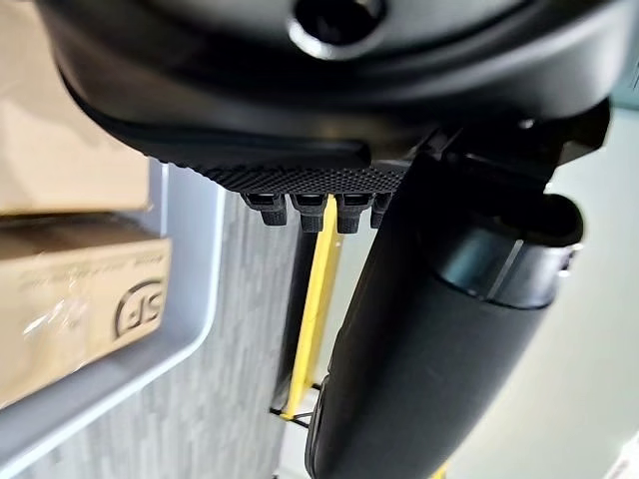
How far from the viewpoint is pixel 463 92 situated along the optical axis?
48 mm

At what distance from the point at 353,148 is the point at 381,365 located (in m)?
0.047

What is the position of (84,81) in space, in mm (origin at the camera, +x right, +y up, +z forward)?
(-44, 30, 53)

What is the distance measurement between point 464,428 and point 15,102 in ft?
1.239

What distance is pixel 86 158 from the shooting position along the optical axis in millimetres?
309

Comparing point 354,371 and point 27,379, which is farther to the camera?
point 27,379

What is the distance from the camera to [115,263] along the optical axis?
1.096 ft

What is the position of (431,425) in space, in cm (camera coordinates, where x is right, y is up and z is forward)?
(2.3, -4.0, 6.9)

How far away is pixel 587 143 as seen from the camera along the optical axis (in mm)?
54

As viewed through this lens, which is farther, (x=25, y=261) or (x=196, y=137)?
(x=25, y=261)

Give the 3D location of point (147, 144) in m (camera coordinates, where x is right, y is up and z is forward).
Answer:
(-0.040, 0.023, 0.065)

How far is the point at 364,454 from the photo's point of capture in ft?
0.254

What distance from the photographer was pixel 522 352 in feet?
0.210

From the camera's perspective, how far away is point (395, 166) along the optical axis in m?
0.069

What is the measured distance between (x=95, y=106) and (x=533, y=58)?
0.250 feet

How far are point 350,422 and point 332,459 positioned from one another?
0.055 feet

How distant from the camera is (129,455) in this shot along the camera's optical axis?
1019 millimetres

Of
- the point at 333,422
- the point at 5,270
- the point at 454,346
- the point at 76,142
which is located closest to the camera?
the point at 454,346

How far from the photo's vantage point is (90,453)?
865mm

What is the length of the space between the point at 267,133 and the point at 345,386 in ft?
0.200

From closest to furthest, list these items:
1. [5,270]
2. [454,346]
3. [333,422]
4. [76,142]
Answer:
[454,346] < [333,422] < [5,270] < [76,142]

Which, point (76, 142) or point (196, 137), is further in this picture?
point (76, 142)

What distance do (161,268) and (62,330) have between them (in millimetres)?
124
